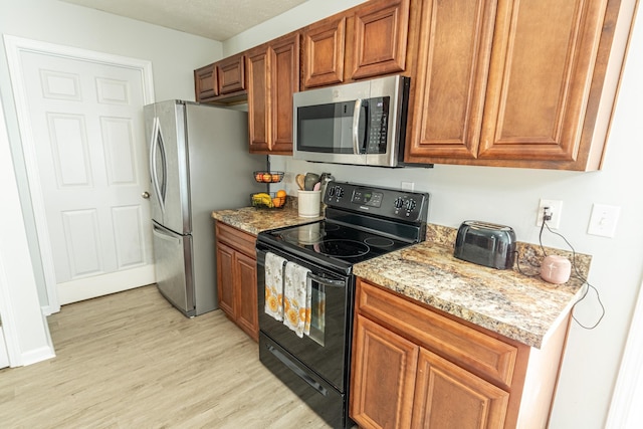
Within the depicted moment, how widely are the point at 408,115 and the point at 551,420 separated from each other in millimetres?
1556

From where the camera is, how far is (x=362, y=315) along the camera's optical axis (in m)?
1.42

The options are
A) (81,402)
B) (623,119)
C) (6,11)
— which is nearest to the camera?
(623,119)

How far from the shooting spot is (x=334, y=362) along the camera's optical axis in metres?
1.55

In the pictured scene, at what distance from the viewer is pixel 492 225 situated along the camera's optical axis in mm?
1442

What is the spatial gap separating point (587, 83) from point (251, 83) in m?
2.04

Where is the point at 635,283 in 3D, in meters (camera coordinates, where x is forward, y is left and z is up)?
(1.20, -1.21, -0.27)

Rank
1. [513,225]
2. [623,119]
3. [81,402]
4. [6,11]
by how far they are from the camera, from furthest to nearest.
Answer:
[6,11] → [81,402] → [513,225] → [623,119]

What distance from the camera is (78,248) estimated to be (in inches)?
111

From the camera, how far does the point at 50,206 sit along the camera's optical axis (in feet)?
8.73

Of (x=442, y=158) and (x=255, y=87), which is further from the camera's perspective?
(x=255, y=87)

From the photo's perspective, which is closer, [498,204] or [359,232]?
[498,204]

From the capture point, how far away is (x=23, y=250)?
2002mm

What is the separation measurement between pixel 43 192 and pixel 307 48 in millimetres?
2486

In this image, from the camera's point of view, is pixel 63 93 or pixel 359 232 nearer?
pixel 359 232

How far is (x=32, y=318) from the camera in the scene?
81.6 inches

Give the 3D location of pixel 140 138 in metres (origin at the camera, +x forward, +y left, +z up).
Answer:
(3.02, 1.75, 0.74)

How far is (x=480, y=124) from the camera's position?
4.10 feet

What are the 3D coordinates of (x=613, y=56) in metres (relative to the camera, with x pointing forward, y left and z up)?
(1.04, -0.97, 0.52)

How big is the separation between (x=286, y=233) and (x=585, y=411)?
64.4 inches

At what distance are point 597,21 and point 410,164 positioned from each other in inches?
34.1

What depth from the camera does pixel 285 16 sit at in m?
2.58

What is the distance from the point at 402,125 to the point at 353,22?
2.11ft
